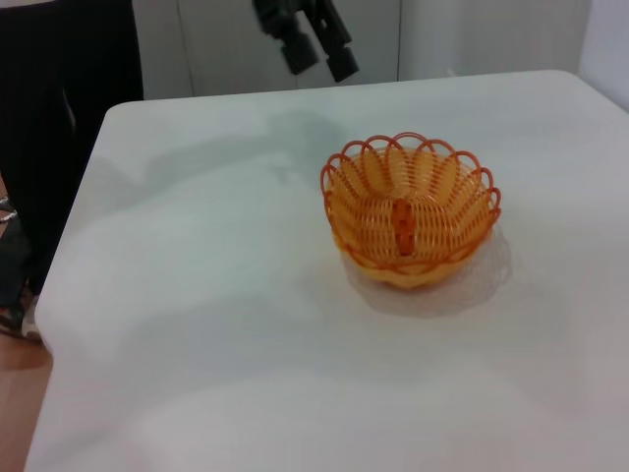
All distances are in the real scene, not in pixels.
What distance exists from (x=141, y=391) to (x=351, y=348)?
141mm

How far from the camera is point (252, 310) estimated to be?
44.3cm

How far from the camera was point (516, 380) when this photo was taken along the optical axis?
39.2cm

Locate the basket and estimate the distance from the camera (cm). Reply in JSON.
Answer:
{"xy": [412, 210], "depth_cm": 53.4}

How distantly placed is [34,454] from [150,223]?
0.235m

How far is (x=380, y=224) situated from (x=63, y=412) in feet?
0.933

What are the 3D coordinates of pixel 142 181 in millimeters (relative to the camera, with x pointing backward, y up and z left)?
(-594, 56, 177)

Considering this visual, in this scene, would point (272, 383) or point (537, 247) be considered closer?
point (272, 383)

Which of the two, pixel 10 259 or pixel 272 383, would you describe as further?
pixel 10 259

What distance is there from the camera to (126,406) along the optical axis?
37.2cm

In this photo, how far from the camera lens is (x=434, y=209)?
535 millimetres

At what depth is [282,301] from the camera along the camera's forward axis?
17.77 inches

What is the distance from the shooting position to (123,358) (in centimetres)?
40.5

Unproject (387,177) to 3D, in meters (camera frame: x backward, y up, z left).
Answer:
(-0.557, 0.057, -0.062)

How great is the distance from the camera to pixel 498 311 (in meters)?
0.445

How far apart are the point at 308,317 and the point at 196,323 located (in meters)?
0.081

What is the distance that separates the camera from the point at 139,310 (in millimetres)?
443

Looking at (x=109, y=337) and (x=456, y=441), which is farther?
(x=109, y=337)
